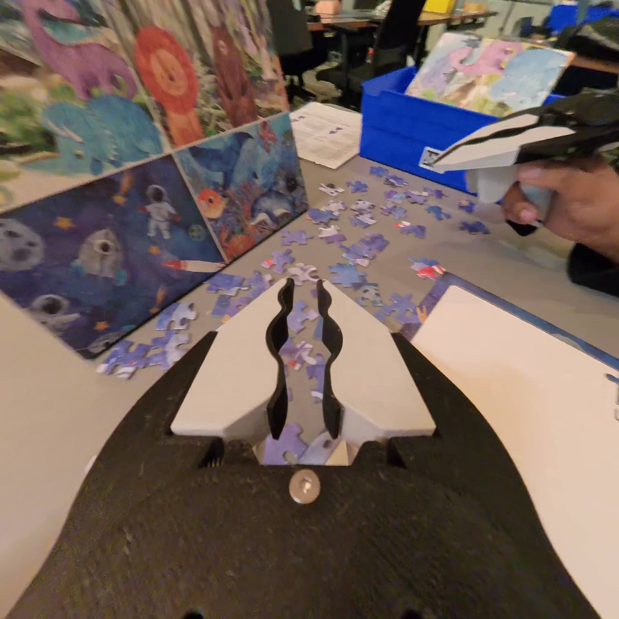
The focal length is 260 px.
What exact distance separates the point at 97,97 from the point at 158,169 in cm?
5.1

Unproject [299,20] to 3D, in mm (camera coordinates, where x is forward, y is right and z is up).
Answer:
(309, -12, 344)

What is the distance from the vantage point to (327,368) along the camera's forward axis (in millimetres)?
215

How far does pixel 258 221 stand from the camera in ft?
1.00

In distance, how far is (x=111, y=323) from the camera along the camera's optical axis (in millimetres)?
215

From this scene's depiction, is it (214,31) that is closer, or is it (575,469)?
(575,469)

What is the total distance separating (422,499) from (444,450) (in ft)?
0.05

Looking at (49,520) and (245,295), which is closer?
(49,520)

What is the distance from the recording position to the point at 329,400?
0.08m

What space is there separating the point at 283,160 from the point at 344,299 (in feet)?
0.85

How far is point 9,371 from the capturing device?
0.20 meters

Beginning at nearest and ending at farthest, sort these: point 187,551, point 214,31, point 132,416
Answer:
point 187,551
point 132,416
point 214,31

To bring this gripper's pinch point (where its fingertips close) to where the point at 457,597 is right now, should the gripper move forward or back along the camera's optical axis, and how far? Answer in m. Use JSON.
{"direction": "back", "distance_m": 0.114}

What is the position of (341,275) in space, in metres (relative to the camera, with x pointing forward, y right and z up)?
(0.290, 0.035, 0.038)

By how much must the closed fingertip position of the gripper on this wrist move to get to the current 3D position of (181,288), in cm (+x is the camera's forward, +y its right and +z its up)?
(10.0, -12.5, 0.6)

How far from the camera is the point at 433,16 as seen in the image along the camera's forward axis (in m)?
2.64

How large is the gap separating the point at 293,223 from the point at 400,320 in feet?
0.62

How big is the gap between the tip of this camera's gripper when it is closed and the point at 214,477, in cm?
11.4

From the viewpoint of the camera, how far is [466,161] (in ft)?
0.76

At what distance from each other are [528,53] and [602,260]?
1.390 feet

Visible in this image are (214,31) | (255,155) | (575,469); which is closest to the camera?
(575,469)

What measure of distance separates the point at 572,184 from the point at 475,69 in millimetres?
399

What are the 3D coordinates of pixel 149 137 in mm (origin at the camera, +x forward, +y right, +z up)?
(202, -124, 133)

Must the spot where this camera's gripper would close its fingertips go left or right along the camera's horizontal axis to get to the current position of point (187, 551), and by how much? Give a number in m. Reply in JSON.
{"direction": "left", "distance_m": 0.020}

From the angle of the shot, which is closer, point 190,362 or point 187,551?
point 187,551

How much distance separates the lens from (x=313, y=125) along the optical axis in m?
0.56

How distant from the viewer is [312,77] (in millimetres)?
2964
